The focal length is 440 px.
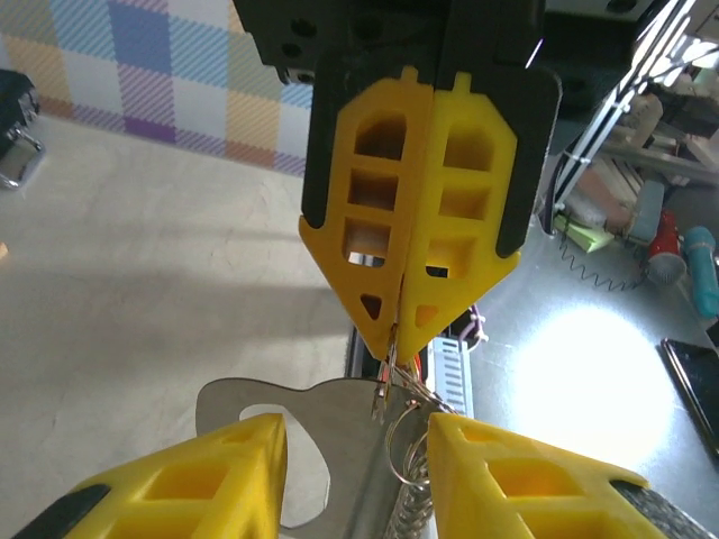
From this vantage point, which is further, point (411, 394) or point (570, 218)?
point (570, 218)

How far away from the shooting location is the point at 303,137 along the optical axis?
74.2 cm

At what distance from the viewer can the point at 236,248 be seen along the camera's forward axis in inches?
21.84

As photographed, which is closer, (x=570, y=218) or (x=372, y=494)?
(x=372, y=494)

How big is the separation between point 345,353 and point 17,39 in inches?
28.05

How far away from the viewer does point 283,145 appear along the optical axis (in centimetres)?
75.5

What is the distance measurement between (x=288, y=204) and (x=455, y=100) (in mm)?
564

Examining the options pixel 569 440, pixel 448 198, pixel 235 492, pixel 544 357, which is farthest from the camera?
pixel 544 357

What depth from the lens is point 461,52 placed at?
0.09 m

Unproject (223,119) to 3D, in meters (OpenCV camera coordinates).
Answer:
(-0.217, -0.253, 0.734)

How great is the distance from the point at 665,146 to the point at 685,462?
0.94 m

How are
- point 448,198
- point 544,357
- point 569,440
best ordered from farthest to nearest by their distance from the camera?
point 544,357, point 569,440, point 448,198

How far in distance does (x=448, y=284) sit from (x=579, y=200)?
0.74 meters

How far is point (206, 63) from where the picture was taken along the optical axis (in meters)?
0.68

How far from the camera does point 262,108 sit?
0.72 meters

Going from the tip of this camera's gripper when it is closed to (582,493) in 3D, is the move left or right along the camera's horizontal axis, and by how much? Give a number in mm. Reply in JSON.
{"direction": "right", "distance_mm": 31}

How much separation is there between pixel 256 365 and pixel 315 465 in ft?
0.38

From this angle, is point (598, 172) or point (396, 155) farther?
point (598, 172)

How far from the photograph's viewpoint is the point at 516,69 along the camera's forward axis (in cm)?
9.0

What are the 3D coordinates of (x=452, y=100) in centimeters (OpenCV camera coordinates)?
(2.1, -3.6, 9.2)

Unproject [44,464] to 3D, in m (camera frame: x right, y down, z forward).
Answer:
(-0.241, 0.151, 0.341)

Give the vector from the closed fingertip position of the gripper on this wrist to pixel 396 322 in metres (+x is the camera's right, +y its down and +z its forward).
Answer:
(0.009, -0.023, 0.010)

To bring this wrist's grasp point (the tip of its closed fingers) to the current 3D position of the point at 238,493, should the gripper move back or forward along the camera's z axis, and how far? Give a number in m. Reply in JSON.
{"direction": "back", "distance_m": 0.031}

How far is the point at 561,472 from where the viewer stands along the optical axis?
6.7cm

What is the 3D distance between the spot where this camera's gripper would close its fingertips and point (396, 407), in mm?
18

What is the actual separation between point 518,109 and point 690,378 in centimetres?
62.6

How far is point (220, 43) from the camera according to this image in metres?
0.66
